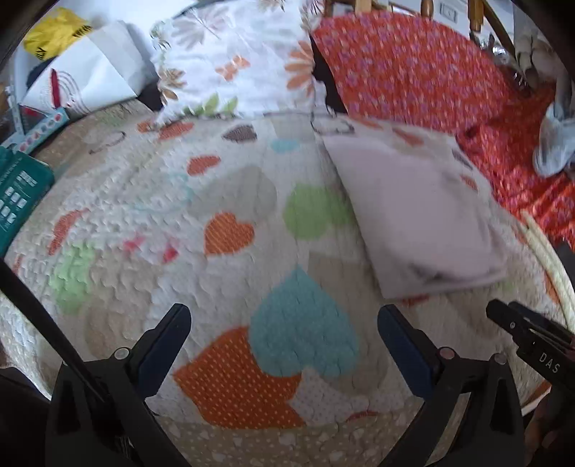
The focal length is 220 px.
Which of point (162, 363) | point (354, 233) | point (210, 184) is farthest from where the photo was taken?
point (210, 184)

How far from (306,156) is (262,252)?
0.196 metres

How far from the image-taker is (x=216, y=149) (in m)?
0.352

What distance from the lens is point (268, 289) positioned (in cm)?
18.2

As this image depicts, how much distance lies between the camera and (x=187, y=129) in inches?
15.81

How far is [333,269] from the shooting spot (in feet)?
0.644

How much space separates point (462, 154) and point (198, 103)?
0.710 metres

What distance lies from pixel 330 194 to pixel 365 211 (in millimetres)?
75

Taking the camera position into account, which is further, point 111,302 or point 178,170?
point 178,170

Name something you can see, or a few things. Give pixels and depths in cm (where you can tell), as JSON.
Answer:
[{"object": "floral pillow", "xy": [233, 57], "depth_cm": 36.6}, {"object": "teal box", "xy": [18, 187]}, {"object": "orange flowered cover", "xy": [413, 64]}, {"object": "quilt", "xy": [144, 201], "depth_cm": 25.7}]

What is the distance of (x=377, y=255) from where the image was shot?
0.177 m

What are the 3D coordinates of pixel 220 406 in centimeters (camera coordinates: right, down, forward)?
(-4.6, 11.8, 12.1)

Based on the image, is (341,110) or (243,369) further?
(341,110)

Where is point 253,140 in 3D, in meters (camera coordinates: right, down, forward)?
(-0.056, -0.185, 0.373)

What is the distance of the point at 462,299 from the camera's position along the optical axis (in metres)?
0.174

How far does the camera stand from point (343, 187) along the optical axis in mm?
278

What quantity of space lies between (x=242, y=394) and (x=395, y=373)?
4.60 inches

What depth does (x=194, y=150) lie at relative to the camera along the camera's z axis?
0.350m
